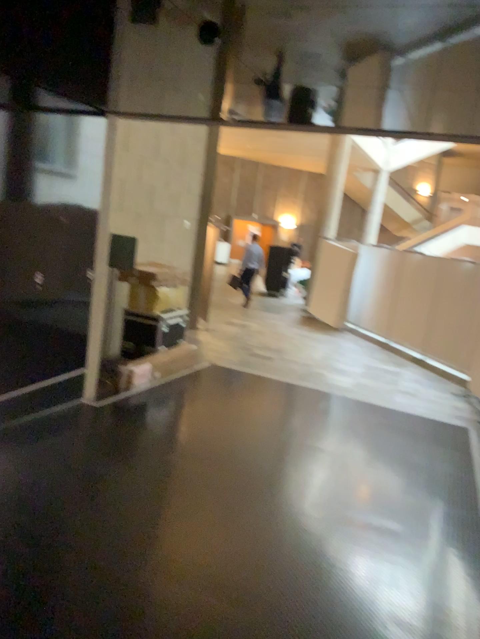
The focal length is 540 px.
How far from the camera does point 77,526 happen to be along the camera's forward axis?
10.4ft

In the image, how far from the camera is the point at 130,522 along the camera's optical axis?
130 inches

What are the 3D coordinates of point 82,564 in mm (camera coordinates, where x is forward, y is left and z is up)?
(2832, 839, -1306)

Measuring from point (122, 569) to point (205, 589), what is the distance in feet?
1.48

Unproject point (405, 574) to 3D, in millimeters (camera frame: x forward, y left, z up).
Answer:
(3180, -974, -1526)

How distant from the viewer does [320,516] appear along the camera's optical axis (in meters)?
3.74

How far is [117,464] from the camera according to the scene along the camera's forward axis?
13.4 feet

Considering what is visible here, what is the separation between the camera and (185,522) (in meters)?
3.42

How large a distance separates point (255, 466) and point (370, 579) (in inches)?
58.4

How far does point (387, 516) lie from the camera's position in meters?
3.85

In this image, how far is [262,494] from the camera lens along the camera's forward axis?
3.97 m

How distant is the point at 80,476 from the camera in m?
3.83

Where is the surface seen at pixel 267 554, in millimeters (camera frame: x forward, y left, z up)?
(3199, -158, -1416)

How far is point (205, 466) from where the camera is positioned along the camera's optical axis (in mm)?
4273
